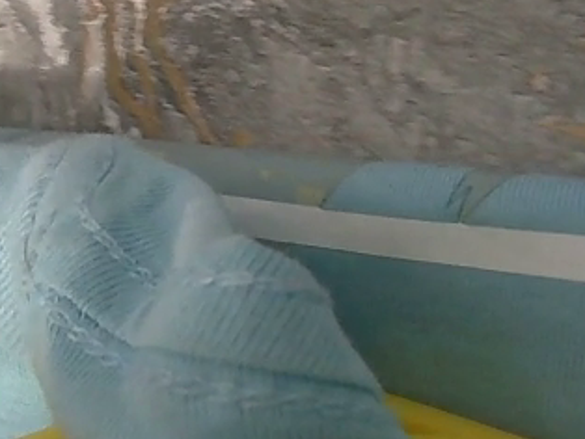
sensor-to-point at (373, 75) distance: 0.10m
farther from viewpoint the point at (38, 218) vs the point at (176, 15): the point at (176, 15)
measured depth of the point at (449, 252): 0.09m
